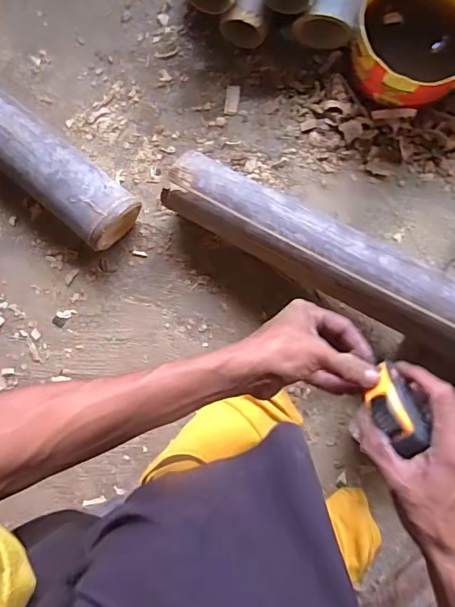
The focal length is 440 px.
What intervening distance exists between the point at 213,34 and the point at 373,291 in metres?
0.384

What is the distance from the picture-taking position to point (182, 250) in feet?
1.845

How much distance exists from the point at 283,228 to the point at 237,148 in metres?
0.158

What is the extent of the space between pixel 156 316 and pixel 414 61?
1.444 feet

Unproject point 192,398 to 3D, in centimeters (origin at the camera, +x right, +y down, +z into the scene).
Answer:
(-2.6, 6.9, 33.5)

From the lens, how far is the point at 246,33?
19.84 inches

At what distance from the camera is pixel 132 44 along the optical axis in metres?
0.550

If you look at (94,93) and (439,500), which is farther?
(94,93)

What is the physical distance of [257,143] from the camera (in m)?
0.553

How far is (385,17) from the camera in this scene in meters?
0.497

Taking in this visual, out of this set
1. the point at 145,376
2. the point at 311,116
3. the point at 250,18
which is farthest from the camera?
the point at 311,116

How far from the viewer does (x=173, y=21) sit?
1.789 feet

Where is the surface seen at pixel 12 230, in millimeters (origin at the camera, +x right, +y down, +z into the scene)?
(-286, -97, 573)

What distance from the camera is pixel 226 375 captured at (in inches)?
13.35

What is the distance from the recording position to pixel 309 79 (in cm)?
53.8

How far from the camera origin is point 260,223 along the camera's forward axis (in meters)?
0.465

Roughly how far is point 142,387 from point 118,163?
352 millimetres

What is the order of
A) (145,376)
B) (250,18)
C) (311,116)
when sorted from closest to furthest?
(145,376) < (250,18) < (311,116)

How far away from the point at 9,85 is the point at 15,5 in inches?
4.19

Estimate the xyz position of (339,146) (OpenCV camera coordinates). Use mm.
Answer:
(139, -196, 541)

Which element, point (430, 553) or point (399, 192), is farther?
point (399, 192)

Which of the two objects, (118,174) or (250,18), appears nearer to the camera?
(250,18)

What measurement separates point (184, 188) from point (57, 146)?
16.6 centimetres
